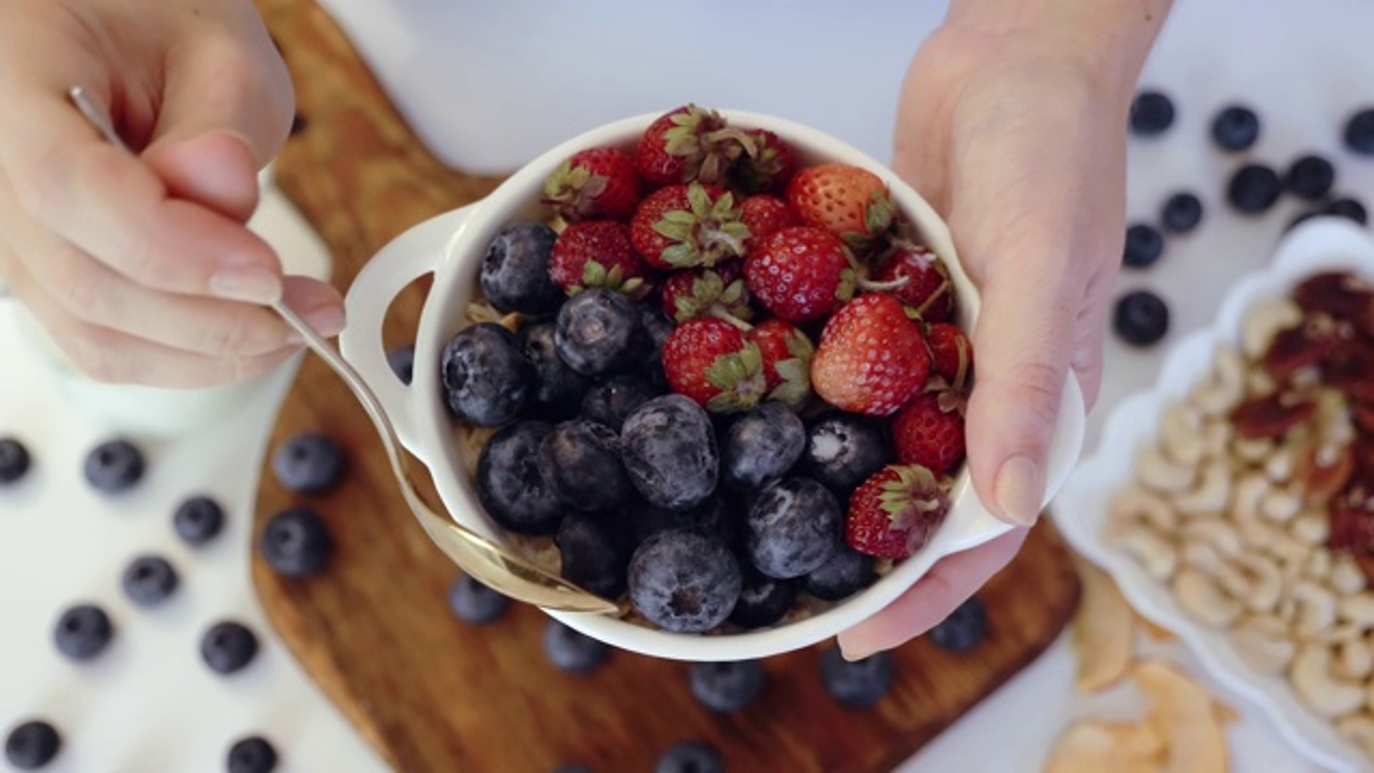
The image puts the blueberry at <670, 451> at a depth of 37.2 cm.
From the viewpoint of this photo, point <1010, 187> is 44.6 cm away.
From the lens, the strawberry at <870, 357> is about 37.7 cm away.
From the camera, point <1276, 106> is more distant than the bowl handle at <381, 297> by 18.8 cm.
The metal spoon at <434, 524> is at a depth of 40.1 cm.
Comparing point <1291, 119> with the white ceramic bowl at <456, 290>, the object at greater depth is point <1291, 119>.
